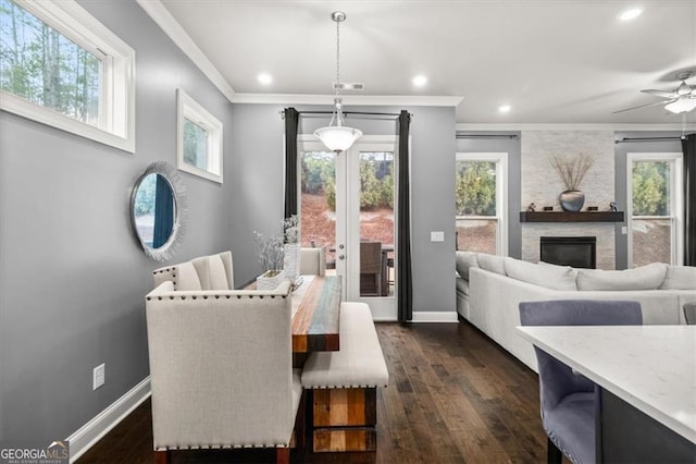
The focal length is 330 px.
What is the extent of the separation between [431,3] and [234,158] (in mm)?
2932

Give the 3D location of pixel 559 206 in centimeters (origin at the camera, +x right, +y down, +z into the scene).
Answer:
(363, -44, 575)

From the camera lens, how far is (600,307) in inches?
56.1

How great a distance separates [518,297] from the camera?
3.03 meters

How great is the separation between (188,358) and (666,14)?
422cm

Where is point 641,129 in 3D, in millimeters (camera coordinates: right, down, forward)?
(5054, -1772, 5773)

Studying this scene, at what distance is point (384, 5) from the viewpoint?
258 centimetres

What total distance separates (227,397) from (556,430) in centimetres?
129

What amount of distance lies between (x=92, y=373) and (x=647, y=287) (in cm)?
391

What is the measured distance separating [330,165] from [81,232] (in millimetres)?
3033

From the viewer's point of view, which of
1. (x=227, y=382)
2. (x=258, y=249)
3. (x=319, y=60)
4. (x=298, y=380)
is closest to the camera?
(x=227, y=382)

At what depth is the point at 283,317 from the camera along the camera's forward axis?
4.58ft

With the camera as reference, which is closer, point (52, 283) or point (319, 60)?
point (52, 283)

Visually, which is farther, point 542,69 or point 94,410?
point 542,69

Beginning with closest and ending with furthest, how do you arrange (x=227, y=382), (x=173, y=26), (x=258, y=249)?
1. (x=227, y=382)
2. (x=173, y=26)
3. (x=258, y=249)

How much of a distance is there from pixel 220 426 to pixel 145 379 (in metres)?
1.37

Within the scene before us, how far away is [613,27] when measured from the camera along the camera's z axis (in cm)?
292

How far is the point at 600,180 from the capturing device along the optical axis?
18.9ft

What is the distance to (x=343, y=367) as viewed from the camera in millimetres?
1769

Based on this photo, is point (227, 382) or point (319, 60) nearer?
point (227, 382)

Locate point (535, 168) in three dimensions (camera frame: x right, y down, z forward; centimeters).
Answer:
(322, -109, 575)

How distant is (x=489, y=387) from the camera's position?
8.52 ft

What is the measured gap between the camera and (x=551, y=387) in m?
1.30
